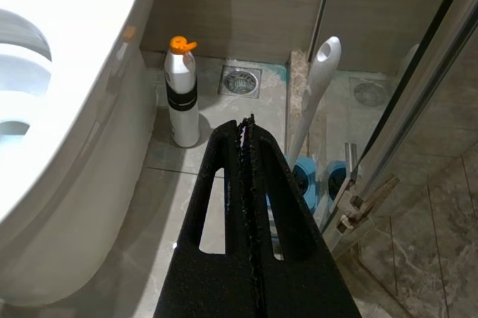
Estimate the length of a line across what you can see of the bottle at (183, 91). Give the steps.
Actual span ≈ 5.7 cm
Edge pixels: (166, 92), (197, 91)
Span in pixels = √((197 - 166)² + (92 - 91)²) = 31 px
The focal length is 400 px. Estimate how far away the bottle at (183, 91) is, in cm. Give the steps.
Depth = focal length × actual span / span in pixels = 400 × 5.7 / 31 = 73.5 cm
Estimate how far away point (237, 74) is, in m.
0.983
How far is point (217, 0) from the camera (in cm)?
88.6
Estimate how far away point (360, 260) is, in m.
0.706
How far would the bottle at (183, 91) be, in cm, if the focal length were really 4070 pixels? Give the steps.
Depth = focal length × actual span / span in pixels = 4070 × 5.7 / 31 = 748.4 cm
